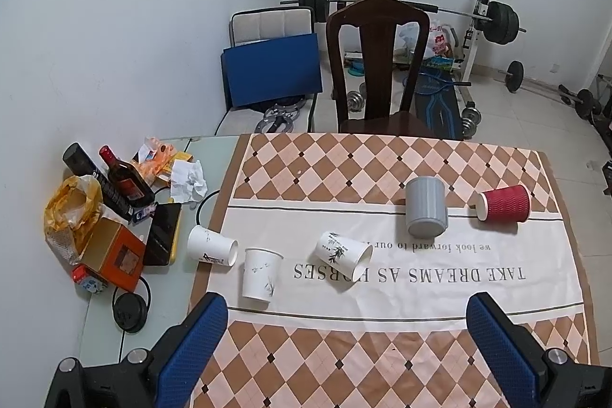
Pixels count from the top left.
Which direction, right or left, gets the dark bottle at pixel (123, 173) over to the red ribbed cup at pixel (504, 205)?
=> right
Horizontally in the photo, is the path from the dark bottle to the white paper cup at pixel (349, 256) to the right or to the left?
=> right
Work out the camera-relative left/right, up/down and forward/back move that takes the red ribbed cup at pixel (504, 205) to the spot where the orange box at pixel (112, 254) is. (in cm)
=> 72.1 centimeters left, then 8.8 centimeters down, then 10.9 centimeters back
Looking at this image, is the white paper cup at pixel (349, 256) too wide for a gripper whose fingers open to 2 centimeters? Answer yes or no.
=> yes
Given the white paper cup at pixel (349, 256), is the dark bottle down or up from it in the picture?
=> up
